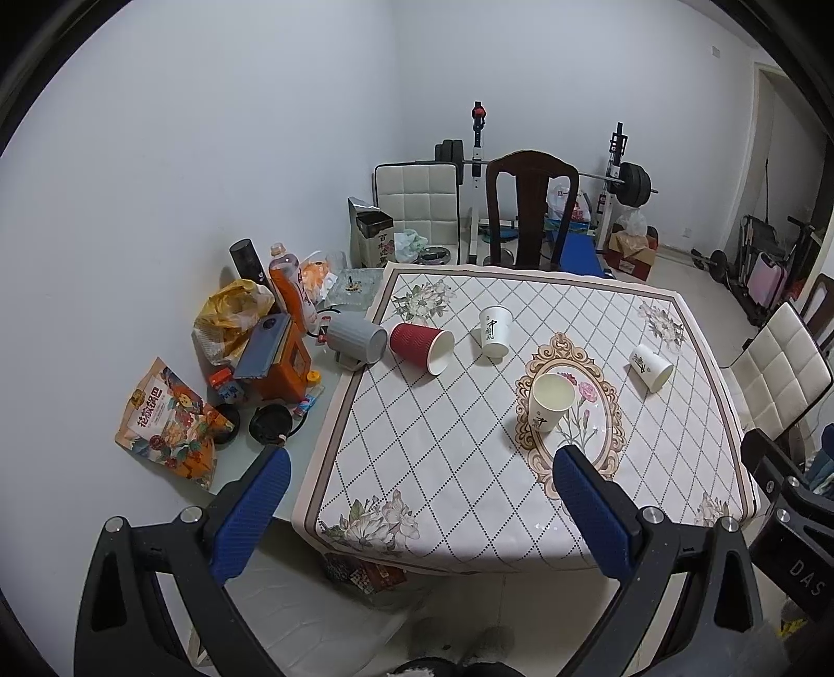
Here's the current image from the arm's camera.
Turned a quarter turn clockwise, would the red cup at (424,346) sit above the small bottle at (285,268) in the picture?
=> No.
From the camera's view, a person staring at the white cup at (551,393) hears 'look at the grey ribbed mug'. Which way do they turn, left or right?
=> Left.
Suppose a light puff of air blows the white cup at (551,393) slightly toward the camera's right. Do the white cup at (551,393) and the red cup at (424,346) end up further apart or closer together?
=> Further apart.
